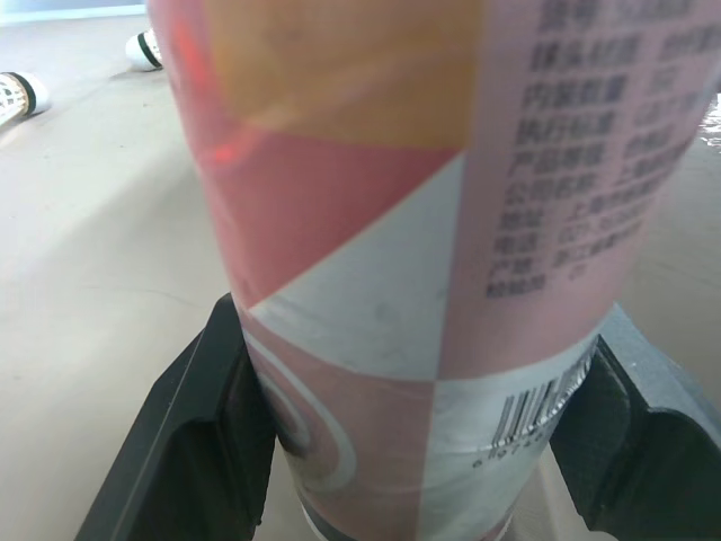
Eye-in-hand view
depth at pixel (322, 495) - 2.7 in
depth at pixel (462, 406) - 2.1 in
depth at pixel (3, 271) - 5.9 in
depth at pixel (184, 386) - 2.4 in
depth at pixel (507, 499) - 2.7 in
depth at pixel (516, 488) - 2.7 in
